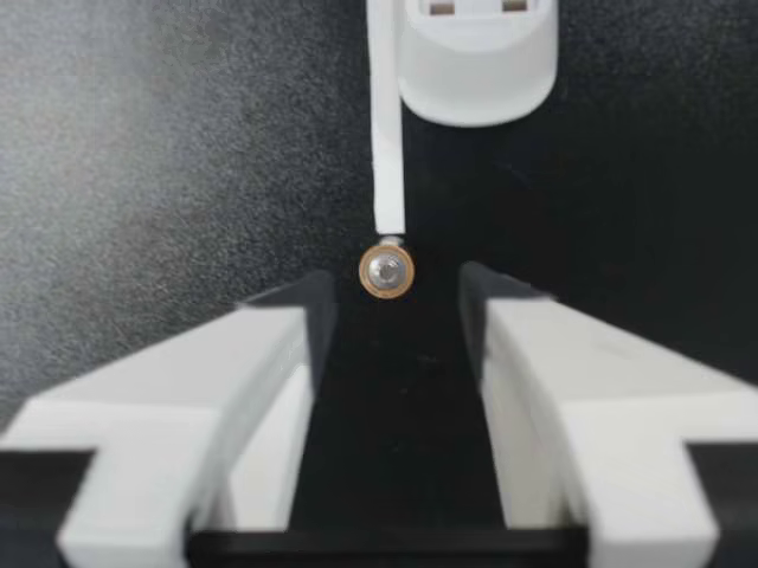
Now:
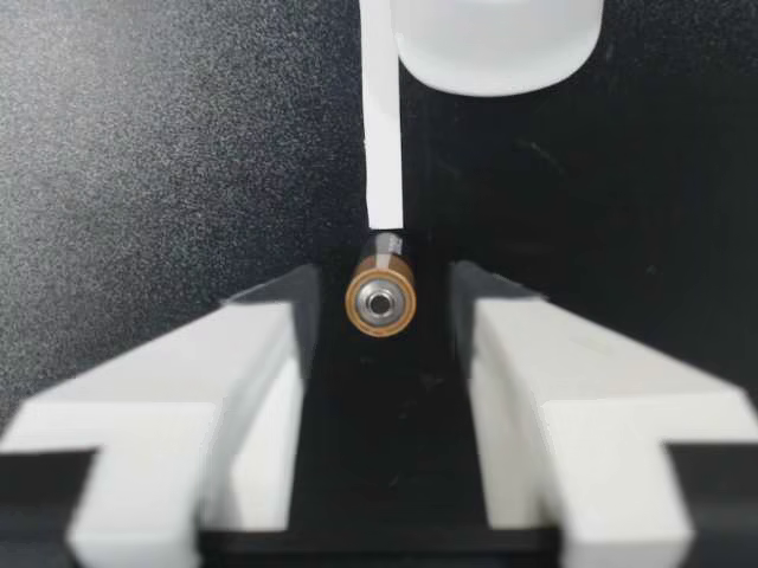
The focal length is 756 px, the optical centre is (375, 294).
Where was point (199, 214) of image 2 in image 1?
[239, 221]
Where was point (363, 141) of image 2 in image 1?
[371, 163]
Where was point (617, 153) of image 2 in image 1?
[575, 173]
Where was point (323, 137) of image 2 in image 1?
[341, 160]
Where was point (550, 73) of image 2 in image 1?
[518, 108]
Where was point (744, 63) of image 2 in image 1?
[672, 103]
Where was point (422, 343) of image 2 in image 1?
[420, 330]
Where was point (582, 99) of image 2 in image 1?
[546, 131]
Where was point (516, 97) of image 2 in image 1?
[493, 128]
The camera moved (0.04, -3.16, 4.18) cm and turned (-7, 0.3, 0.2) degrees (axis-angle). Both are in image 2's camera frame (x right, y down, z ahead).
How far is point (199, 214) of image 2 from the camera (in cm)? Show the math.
Match in image 1: (239, 221)
Lens distortion: small
Corrected for the turn = (239, 221) rotated by (7, -0.3, -0.2) degrees = (232, 127)
Shift in y = 127 - 214 = -87 px
Pixels from centre = 127 - 294 = -167 px
Depth = (focal length · move down - pixels from centre · move ahead) / shift = (756 · (-3.16) - (-167) · 4.18) / (-87) = (-2388.96 - (-698.06)) / (-87) = -1690.9 / (-87) = 19.4 cm
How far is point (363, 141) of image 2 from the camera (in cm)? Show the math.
Match in image 1: (371, 163)
Lens distortion: small
Corrected for the turn = (371, 163) rotated by (7, -0.3, -0.2) degrees = (366, 65)
Shift in y = 65 - 141 = -76 px
Pixels from centre = 65 - 294 = -229 px
Depth = (focal length · move down - pixels from centre · move ahead) / shift = (756 · (-3.16) - (-229) · 4.18) / (-76) = (-2388.96 - (-957.22)) / (-76) = -1431.74 / (-76) = 18.8 cm
